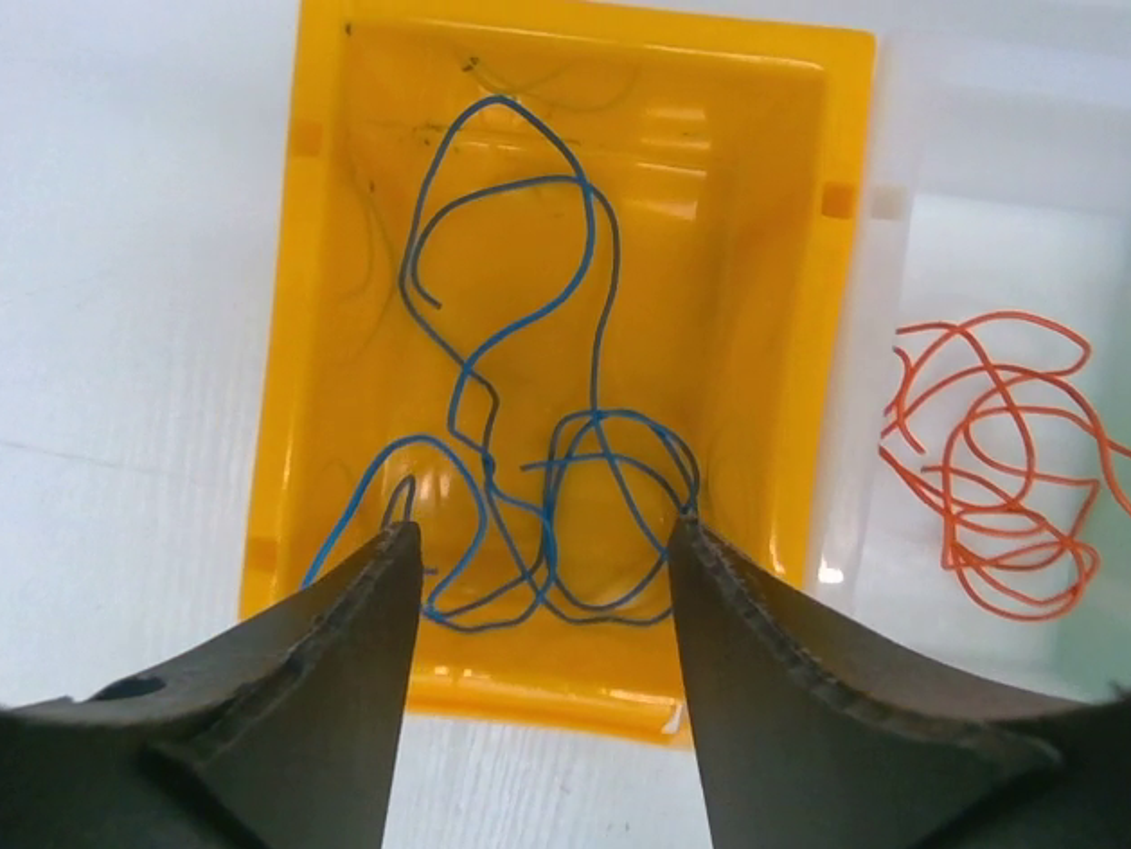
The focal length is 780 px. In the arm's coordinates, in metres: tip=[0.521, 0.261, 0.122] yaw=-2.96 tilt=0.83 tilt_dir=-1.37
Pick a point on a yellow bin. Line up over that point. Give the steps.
Yellow bin: at (705, 108)
Spot straight below the gripper: (555, 481)
Gap right in the image ≈ 0.038 m
Gap up in the image ≈ 0.096 m
Image right, in the arm's axes = (cos(yaw), sin(yaw)) = (cos(-2.96), sin(-2.96)) = (-0.984, -0.181)
Image up, in the arm's axes = (-sin(yaw), cos(yaw)) = (0.181, -0.984)
Move = gap right · image right + gap up · image up = 0.038 · (-0.984, -0.181) + 0.096 · (0.181, -0.984) = (-0.020, -0.101) m
New position = tip + move = (0.521, 0.261) + (-0.020, -0.101) = (0.501, 0.160) m
Distance to move = √((-0.020)² + (-0.101)²) = 0.103 m
Lined up already (within 0.02 m)? 0.103 ≥ 0.02, so no
